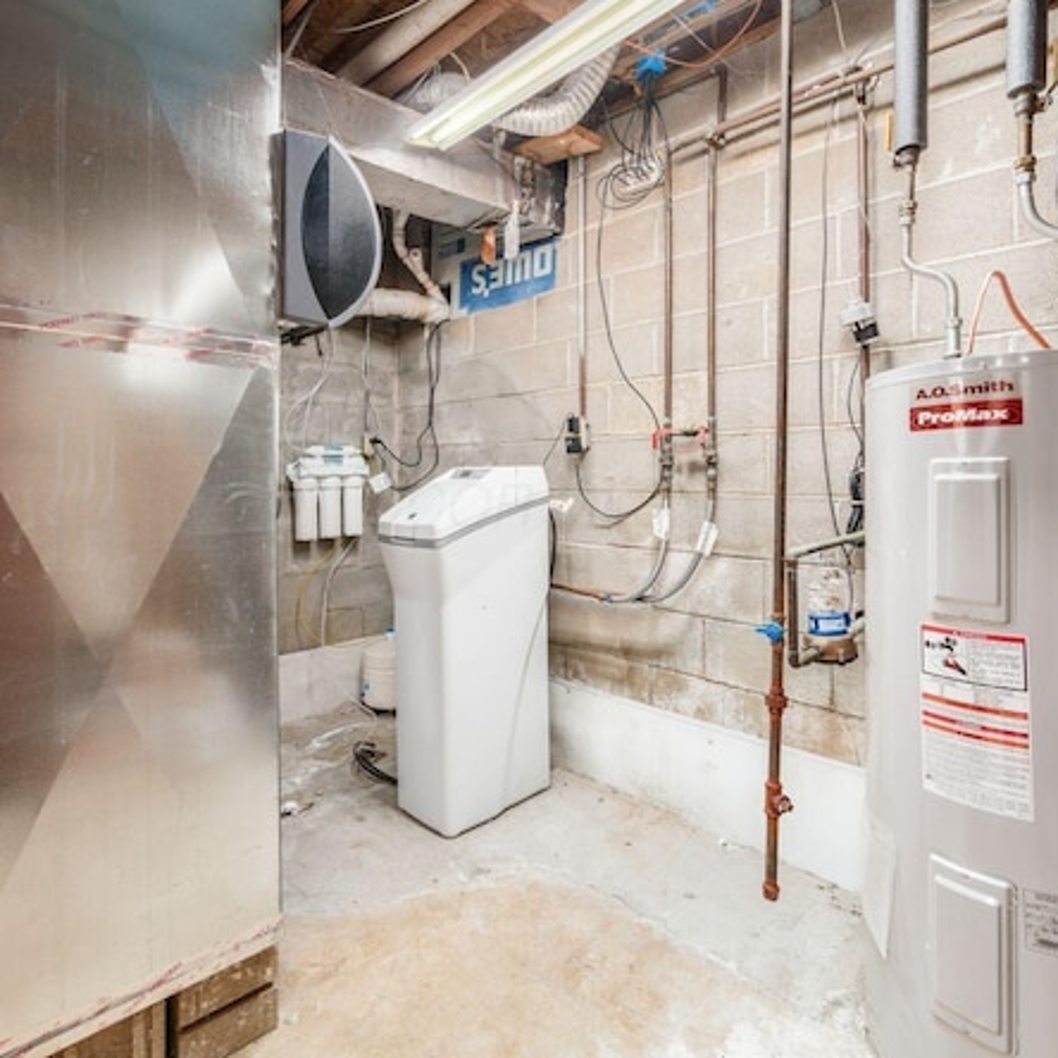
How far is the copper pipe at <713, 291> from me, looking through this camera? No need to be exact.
217cm
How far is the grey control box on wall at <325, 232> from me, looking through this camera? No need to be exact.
149cm
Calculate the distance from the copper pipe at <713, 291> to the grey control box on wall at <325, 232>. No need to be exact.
114cm
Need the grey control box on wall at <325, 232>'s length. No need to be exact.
36cm
